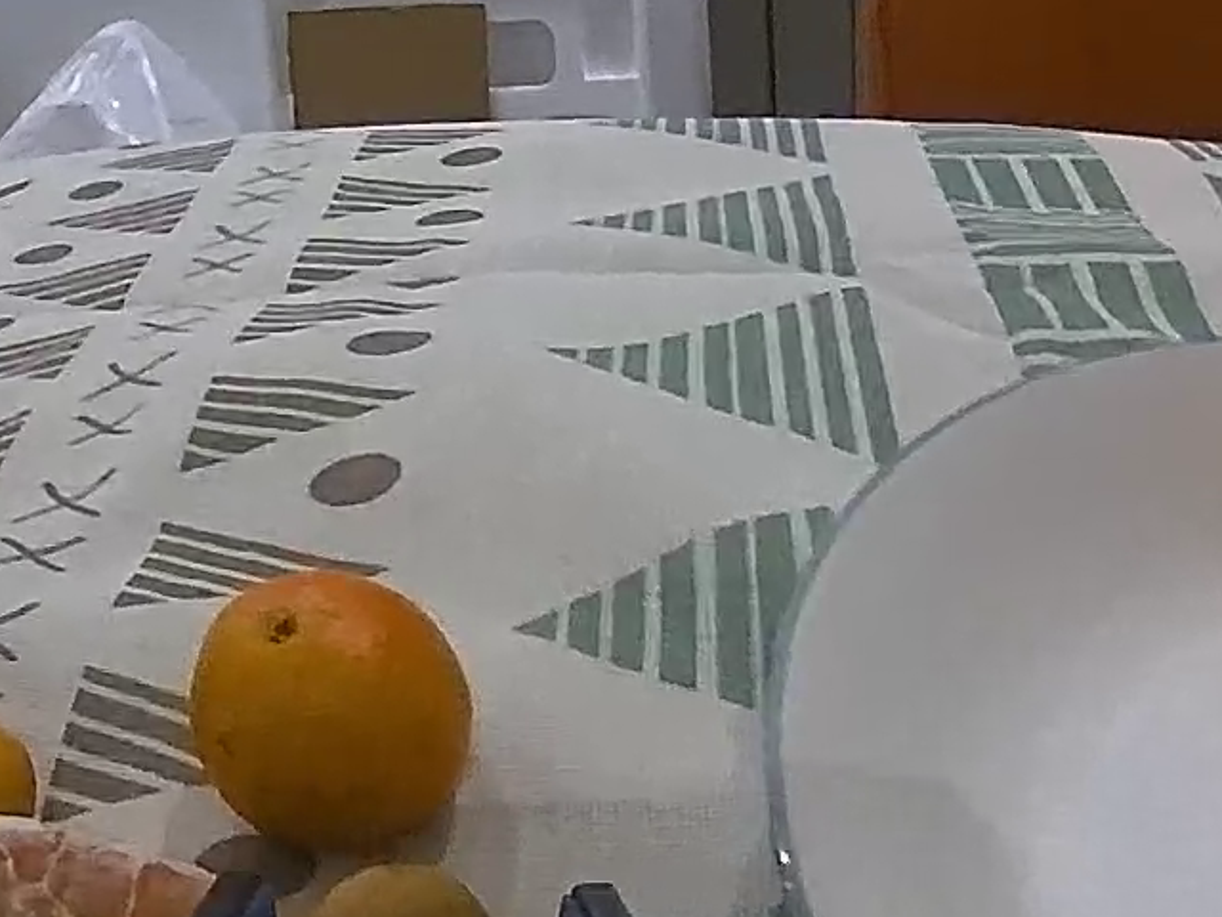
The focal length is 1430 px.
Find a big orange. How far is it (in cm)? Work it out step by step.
Position in the image: (329, 698)
Edge pixels: (191, 710), (470, 710)
Size in pixels = 470 - 191 = 279 px
Physical size ≈ 4.0 cm
Depth = focal length · physical size / size in pixels = 1430 · 4.0 / 279 = 20.5 cm
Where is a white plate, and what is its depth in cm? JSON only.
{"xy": [1081, 707], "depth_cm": 19.9}
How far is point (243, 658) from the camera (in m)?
0.202
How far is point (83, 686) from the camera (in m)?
0.242
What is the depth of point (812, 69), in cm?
153.0
